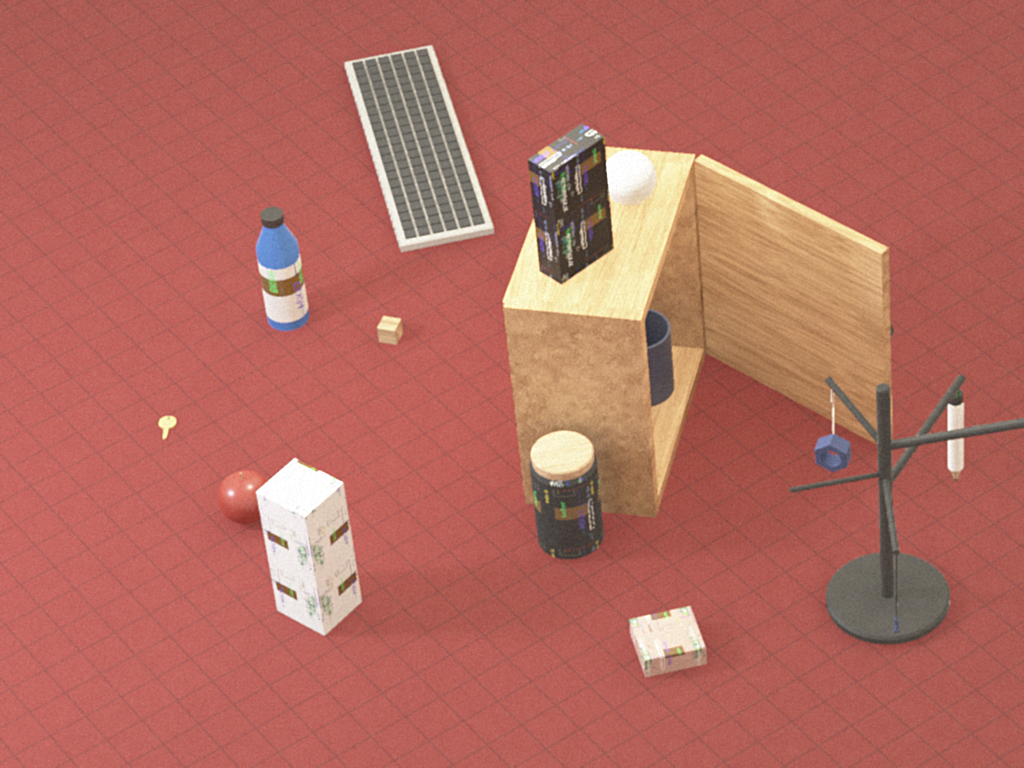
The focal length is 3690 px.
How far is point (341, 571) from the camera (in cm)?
445.7
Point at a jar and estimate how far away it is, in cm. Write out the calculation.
Pixel: (566, 495)
Edge pixels: (560, 431), (572, 558)
Apparent size = sqrt((572 - 560)^2 + (558 - 431)^2) = 128 px
True size ≈ 16.2 cm
Depth = focal length * true size / apparent size = 3690 * 16.2 / 128 = 467.0 cm
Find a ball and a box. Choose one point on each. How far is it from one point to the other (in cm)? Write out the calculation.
Ball: at (630, 178), depth ≈ 448.6 cm
Box: at (309, 546), depth ≈ 438.1 cm
Difference in the image plane ≈ 58.7 cm
Depth difference = 448.6 - 438.1 = 10.5 cm
Distance = sqrt(difference in the image plane^2 + depth difference^2) = sqrt(58.7^2 + 10.5^2) = 59.6 cm
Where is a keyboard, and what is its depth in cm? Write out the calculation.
Pixel: (418, 149)
Edge pixels: (374, 161), (461, 135)
Apparent size = sqrt((461 - 374)^2 + (161 - 135)^2) = 91 px
True size ≈ 12.8 cm
Depth = focal length * true size / apparent size = 3690 * 12.8 / 91 = 519.0 cm
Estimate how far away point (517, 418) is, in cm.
453.0
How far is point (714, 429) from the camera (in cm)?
469.9
